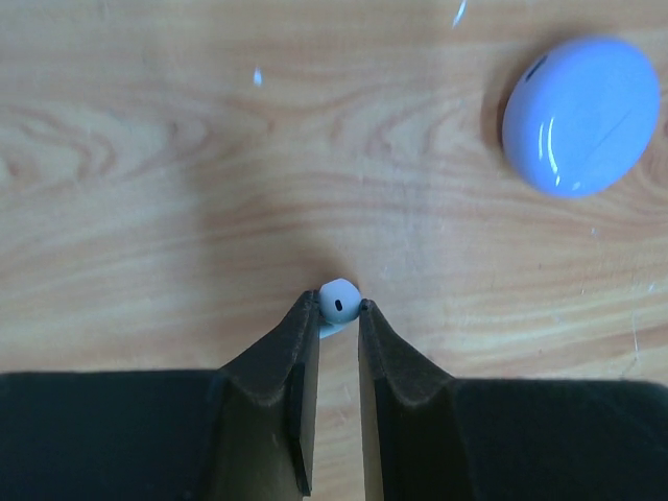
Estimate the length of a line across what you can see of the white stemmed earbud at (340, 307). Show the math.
True size ≈ 1.9 cm
Edges: (340, 279), (340, 329)
Size in the image = 329 - 279 = 50 px
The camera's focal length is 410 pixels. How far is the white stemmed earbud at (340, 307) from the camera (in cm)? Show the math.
Distance from the camera = focal length × true size / size in the image = 410 × 1.9 / 50 = 15.6 cm
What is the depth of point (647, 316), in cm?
19.1
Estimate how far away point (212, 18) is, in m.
0.11
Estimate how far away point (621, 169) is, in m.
0.13
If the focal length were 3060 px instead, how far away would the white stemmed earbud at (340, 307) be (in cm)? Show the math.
Distance from the camera = focal length × true size / size in the image = 3060 × 1.9 / 50 = 116.3 cm
